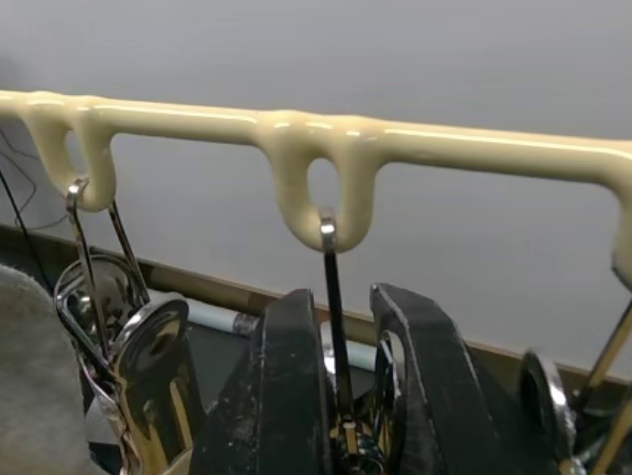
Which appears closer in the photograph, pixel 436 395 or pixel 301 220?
pixel 436 395

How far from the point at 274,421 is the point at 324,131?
0.046m

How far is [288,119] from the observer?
94 mm

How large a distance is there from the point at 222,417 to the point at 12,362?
10.8 centimetres

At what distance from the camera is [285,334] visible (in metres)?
0.079

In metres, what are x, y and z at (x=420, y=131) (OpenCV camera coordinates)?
(0.016, -0.016, 0.087)

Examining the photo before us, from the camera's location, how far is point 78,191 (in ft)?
0.417

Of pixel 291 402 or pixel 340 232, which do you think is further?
pixel 340 232

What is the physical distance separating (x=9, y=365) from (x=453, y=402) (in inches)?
5.09

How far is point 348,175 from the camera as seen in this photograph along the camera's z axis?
9.3 centimetres

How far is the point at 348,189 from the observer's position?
94 mm

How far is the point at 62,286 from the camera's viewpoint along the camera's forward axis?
0.152m

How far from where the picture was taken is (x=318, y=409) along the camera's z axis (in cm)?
6.6

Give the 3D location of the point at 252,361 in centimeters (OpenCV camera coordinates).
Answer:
(-0.8, 1.6, 7.5)

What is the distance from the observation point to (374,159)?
89 mm

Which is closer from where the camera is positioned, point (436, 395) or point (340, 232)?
point (436, 395)

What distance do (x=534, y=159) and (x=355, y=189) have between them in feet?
0.090

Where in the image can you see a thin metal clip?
(343, 409)
